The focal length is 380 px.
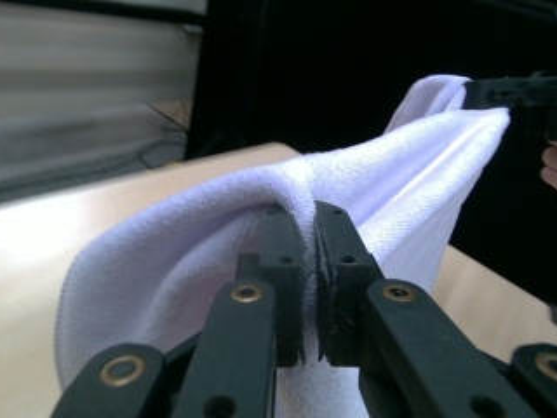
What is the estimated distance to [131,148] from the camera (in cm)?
186.0

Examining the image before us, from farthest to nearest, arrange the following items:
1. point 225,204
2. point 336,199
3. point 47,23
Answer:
point 47,23, point 336,199, point 225,204

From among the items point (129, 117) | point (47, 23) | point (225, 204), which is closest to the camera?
point (225, 204)

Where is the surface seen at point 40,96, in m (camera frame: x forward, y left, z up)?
(1.368, 0.893, 0.422)

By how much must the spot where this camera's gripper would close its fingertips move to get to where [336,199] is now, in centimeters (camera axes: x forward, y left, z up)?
(3.3, -1.6, 1.0)

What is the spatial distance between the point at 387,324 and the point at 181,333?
0.099 m

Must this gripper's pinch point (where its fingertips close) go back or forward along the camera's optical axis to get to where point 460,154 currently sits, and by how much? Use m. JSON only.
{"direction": "forward", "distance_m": 0.074}

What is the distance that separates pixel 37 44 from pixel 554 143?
1520 millimetres

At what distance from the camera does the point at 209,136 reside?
1540 mm

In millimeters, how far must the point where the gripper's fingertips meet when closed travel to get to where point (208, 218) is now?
29

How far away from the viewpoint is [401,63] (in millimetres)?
1103

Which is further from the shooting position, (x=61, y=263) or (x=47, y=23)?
(x=47, y=23)

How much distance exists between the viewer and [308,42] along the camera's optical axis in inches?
50.00

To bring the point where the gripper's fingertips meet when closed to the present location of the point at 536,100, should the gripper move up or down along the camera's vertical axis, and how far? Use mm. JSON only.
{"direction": "up", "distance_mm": 89}

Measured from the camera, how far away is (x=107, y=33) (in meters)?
1.458

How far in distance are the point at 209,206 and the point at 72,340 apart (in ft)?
0.232

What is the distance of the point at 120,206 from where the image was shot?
0.439 m

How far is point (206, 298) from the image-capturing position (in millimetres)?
133

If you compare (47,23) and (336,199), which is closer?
(336,199)

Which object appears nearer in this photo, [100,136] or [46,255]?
[46,255]

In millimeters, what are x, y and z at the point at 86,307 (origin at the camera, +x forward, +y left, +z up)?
(124, 65, -33)

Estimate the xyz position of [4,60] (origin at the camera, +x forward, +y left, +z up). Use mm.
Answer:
(1207, 914, 497)

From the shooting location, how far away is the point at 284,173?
11.5cm

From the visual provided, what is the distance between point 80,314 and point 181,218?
0.050 metres

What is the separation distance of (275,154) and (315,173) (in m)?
0.564

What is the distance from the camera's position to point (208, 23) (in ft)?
4.167

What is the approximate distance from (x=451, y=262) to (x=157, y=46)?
1.600m
